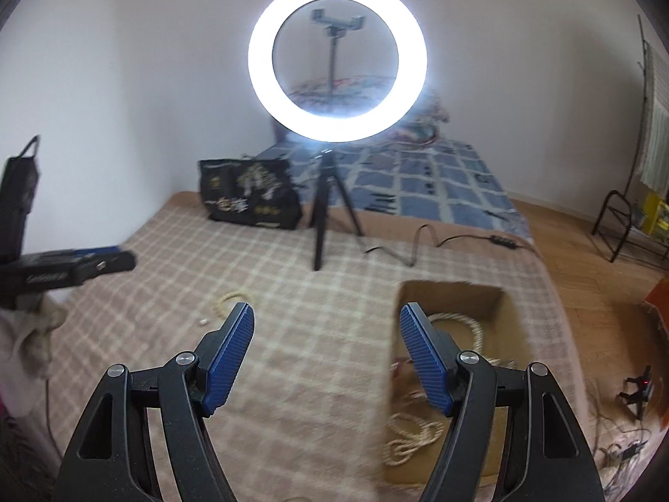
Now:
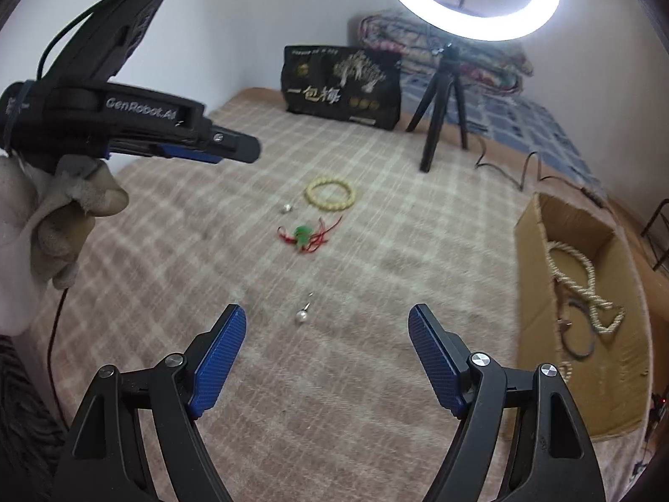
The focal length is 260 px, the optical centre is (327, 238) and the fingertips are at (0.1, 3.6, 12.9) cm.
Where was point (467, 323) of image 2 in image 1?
[333, 401]
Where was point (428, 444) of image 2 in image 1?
[304, 484]
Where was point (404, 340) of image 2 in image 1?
[283, 415]
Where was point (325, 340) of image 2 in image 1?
[230, 417]
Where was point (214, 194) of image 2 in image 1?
[154, 310]
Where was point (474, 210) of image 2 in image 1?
[354, 302]
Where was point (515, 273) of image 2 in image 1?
[387, 353]
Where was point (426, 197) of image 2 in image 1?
[310, 298]
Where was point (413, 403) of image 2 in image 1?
[290, 457]
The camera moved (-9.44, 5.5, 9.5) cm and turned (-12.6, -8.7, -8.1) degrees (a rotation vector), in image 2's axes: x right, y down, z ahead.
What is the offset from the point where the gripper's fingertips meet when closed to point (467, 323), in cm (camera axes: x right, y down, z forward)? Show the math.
Match in image 1: (333, 401)
Lens distortion: too large to triangulate
Estimated depth ≈ 19.1 cm
Right of the camera ≈ 12.0 cm
Down from the camera ≈ 7.2 cm
Offset = (right, down, depth) - fingertips = (12.0, 7.2, 19.1) - (0.1, 3.6, 12.9) = (11.9, 3.6, 6.2) cm
Between the fingers? no
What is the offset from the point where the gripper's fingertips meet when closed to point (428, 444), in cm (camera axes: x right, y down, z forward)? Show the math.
Match in image 1: (304, 484)
Lens distortion: too large to triangulate
Estimated depth ≈ 12.9 cm
Right of the camera ≈ 7.1 cm
Down from the camera ≈ 14.4 cm
Offset = (right, down, depth) - fingertips = (7.1, 14.4, 12.9) - (0.1, 3.6, 12.9) = (7.0, 10.8, 0.0) cm
Between the fingers? no
